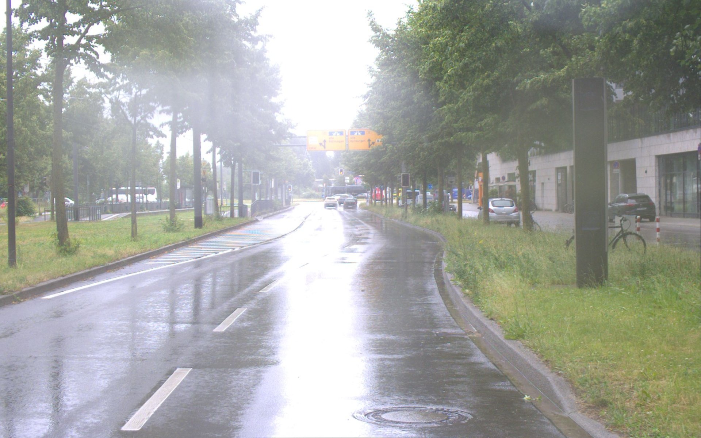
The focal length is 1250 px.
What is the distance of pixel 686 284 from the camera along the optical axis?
1641 centimetres

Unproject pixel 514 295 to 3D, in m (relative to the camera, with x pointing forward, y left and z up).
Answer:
(15.97, -2.13, -1.03)

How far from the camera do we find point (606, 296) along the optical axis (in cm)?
1577

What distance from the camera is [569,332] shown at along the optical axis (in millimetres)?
12002

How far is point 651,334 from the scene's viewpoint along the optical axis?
11.6 metres

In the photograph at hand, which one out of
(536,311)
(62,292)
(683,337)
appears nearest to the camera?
(683,337)

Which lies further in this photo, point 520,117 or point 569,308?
point 520,117

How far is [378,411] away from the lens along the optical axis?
334 inches

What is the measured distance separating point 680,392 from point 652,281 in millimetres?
8473

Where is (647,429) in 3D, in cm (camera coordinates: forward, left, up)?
(781, -187, -133)

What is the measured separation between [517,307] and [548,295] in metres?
1.85

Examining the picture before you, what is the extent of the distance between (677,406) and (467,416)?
141 centimetres

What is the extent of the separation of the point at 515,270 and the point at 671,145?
55.8m

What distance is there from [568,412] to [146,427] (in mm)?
2883

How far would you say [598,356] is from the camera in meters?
10.2

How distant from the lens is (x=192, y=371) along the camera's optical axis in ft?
35.1

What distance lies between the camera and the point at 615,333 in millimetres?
11653

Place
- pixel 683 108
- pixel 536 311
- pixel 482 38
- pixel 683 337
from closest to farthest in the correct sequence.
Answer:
pixel 683 337 → pixel 536 311 → pixel 683 108 → pixel 482 38

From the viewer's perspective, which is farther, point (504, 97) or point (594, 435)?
point (504, 97)

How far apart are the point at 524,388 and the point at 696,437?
8.45ft

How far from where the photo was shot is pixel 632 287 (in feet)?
54.1

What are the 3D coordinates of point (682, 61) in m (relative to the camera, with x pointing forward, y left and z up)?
(20.93, -5.59, 2.55)

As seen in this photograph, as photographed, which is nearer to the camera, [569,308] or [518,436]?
[518,436]
